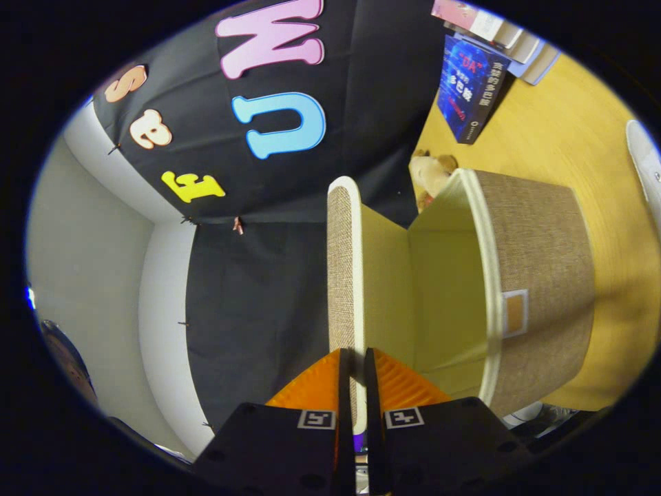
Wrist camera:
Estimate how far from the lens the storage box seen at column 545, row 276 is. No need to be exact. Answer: around 12 centimeters
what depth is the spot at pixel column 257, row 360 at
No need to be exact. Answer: around 100 centimeters
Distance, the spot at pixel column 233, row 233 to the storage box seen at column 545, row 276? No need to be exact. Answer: around 141 centimeters
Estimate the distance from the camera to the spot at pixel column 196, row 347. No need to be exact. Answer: around 104 centimeters
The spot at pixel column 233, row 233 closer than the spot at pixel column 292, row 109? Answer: no
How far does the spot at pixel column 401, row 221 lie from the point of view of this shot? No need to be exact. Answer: around 114 centimeters
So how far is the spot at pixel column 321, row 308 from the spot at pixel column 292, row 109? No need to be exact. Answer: around 100 centimeters
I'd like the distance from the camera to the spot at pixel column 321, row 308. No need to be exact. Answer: around 109 centimeters
